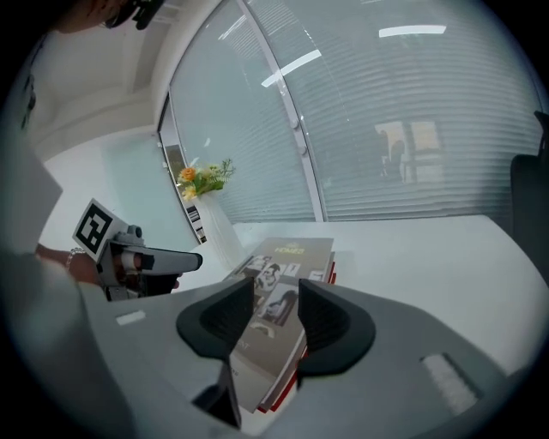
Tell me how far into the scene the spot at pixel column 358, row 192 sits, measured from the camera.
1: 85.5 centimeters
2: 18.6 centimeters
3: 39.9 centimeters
3
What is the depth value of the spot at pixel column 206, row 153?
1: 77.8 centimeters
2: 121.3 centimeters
1
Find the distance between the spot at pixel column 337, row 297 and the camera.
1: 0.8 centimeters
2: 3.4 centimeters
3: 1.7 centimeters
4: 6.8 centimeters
4
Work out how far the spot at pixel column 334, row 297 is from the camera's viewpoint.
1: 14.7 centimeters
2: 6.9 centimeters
2
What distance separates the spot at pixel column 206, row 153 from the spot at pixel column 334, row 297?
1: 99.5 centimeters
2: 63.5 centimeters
1
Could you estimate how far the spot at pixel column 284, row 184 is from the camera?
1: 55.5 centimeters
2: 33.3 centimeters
1
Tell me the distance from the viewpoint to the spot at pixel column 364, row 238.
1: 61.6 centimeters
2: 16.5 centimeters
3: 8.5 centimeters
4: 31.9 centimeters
4
